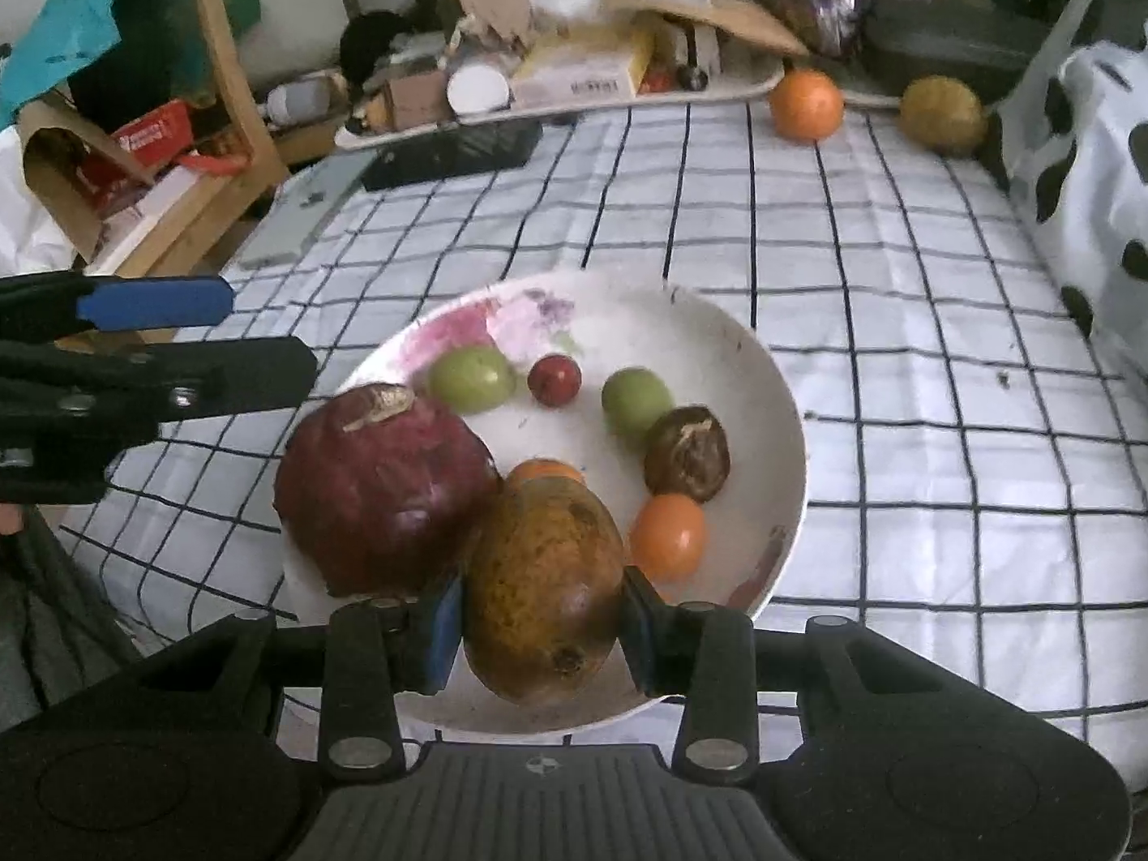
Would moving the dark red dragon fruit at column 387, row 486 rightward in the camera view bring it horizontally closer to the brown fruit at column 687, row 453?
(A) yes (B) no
(A) yes
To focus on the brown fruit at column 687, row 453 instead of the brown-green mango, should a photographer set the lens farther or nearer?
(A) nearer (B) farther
(B) farther
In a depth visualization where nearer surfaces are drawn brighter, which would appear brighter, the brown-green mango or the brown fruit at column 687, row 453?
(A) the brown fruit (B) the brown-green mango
(B) the brown-green mango
